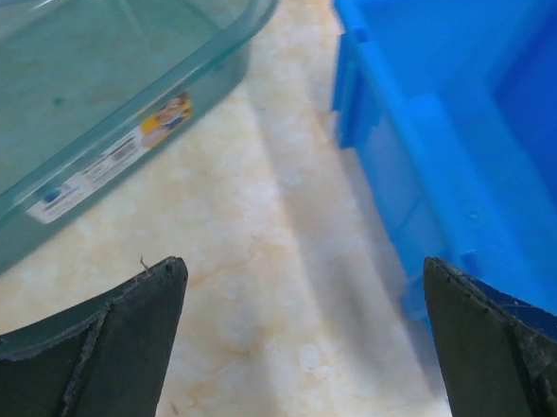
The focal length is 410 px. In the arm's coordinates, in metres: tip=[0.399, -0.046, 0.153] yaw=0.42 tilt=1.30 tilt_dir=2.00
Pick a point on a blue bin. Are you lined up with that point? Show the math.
Blue bin: pixel (517, 89)
Going straight down, the gripper lands at: (308, 327)
Offset right in the picture: about 0.160 m
Offset up in the picture: about 0.171 m
Picture right, in the arm's axes = (cos(yaw), sin(yaw)) = (cos(0.42), sin(0.42)) = (0.913, 0.408)
Picture up, in the arm's axes = (-sin(yaw), cos(yaw)) = (-0.408, 0.913)
Move = offset right * picture right + offset up * picture up = 0.160 * (0.913, 0.408) + 0.171 * (-0.408, 0.913) = (0.076, 0.221) m
New position = tip + move = (0.399, -0.046) + (0.076, 0.221) = (0.475, 0.175) m
Length of the move = sqrt(0.076^2 + 0.221^2) = 0.234 m
Lined up (within 0.02 m)? 0.234 >= 0.02, so no
